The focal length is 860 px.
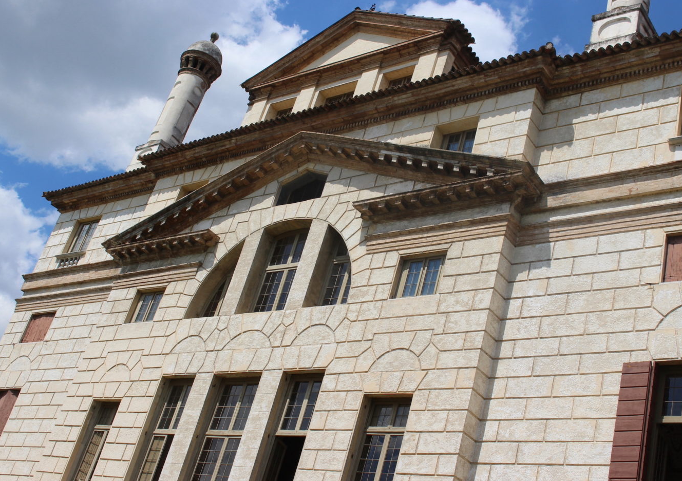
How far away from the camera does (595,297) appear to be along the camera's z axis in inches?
610

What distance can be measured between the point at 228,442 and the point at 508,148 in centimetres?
875

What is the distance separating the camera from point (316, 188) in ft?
72.6

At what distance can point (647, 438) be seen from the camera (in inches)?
536

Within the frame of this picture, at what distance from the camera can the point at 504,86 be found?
19746 mm

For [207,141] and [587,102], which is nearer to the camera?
[587,102]

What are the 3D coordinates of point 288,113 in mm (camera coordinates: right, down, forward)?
(-1639, -3950, 26895)

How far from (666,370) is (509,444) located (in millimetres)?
2898

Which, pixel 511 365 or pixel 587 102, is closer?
pixel 511 365

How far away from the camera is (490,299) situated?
1627 centimetres

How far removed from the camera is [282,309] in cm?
1965

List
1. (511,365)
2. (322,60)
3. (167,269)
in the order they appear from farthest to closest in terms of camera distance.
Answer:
(322,60), (167,269), (511,365)

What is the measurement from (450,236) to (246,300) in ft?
18.0

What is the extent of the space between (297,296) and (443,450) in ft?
18.9

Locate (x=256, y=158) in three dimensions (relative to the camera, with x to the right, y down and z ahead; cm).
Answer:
(-220, -214, 2250)

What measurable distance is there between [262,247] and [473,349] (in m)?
7.28

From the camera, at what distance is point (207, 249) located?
2238 cm

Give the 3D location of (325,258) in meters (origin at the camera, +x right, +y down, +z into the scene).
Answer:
(-0.35, 0.42, 20.08)

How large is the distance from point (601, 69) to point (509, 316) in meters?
6.06

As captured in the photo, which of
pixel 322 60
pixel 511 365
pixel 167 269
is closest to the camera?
pixel 511 365

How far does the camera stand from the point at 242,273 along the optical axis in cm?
2092

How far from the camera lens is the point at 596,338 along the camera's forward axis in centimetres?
1503

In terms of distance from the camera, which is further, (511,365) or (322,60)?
(322,60)
